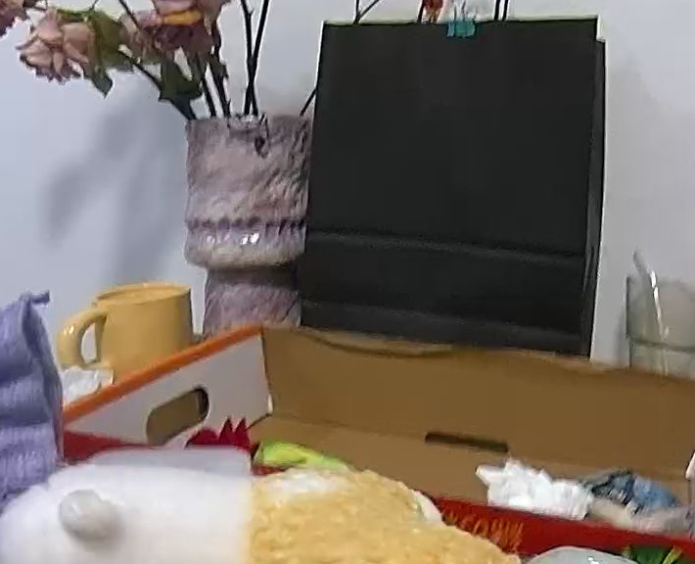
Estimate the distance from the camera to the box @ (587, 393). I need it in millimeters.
It's about 453 mm away.
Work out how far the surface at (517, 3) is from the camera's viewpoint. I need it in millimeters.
The depth is 679 mm.
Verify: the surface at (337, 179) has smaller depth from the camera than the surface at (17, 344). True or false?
False.
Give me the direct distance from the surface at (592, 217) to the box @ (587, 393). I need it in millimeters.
Roughly 186 mm.
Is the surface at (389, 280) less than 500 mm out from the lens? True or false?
False.
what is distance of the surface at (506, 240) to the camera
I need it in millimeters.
Looks like 595 mm.
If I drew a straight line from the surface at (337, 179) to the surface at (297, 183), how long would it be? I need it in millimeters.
Best guess: 64 mm.
